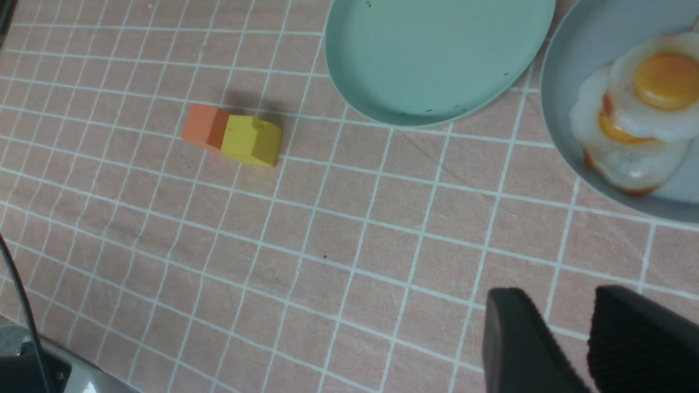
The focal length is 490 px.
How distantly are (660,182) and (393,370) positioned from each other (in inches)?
8.48

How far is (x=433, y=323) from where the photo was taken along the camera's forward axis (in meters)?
0.35

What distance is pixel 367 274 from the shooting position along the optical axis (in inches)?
15.16

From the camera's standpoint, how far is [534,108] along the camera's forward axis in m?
0.36

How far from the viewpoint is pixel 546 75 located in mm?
340

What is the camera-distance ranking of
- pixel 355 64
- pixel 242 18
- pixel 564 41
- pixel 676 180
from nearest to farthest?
pixel 676 180 → pixel 564 41 → pixel 355 64 → pixel 242 18

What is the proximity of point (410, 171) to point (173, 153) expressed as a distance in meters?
0.26

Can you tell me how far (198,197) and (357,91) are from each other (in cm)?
18.8

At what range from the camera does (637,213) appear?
312mm

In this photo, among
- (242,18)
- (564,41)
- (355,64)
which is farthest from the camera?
(242,18)

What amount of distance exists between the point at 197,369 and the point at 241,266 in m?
0.10

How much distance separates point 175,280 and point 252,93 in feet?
0.63

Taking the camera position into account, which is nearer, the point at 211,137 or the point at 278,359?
the point at 278,359

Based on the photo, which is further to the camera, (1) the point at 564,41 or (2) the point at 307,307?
(2) the point at 307,307

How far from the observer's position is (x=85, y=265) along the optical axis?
0.53 metres

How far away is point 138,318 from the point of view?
0.48 meters

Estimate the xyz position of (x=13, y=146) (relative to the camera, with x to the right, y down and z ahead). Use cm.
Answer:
(-44.9, -7.7, 64.4)

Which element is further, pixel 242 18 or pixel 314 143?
pixel 242 18

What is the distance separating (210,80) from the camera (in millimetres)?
510

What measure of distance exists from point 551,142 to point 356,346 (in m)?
0.20

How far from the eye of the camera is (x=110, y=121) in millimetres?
567

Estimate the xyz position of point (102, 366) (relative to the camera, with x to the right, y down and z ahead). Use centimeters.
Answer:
(-25.1, 15.7, 48.6)

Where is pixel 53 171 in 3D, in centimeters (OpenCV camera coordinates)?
(-36.6, -4.1, 59.4)
